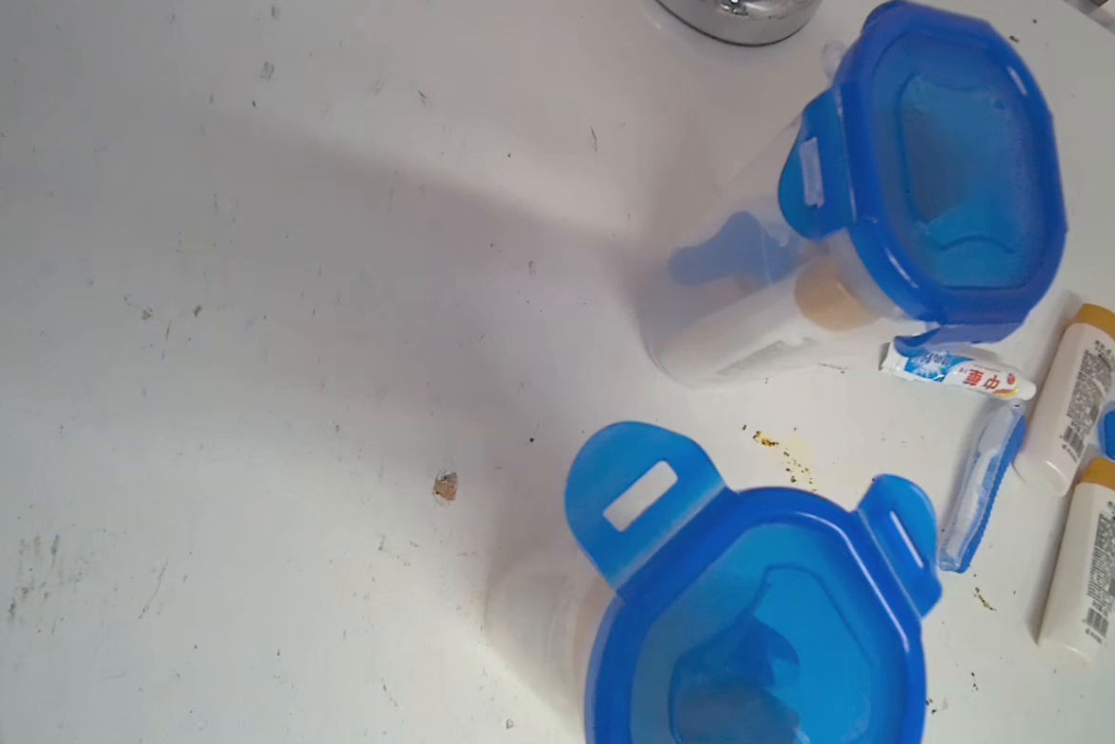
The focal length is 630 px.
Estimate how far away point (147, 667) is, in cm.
21.4
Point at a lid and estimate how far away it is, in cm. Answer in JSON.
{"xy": [921, 163], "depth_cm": 17.3}
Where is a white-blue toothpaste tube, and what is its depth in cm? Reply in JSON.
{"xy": [972, 372], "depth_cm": 36.2}
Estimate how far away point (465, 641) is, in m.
0.255
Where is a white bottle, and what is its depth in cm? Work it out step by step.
Position in the image: (1079, 384)
Edges: (1034, 484), (1109, 310)
Apparent span = √((1109 - 1034)² + (484 - 310)²) = 189 px
Real span ≈ 12.2 cm
Distance from the camera = focal length · real span / apparent span = 630 · 12.2 / 189 = 40.7 cm
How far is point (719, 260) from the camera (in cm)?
23.8
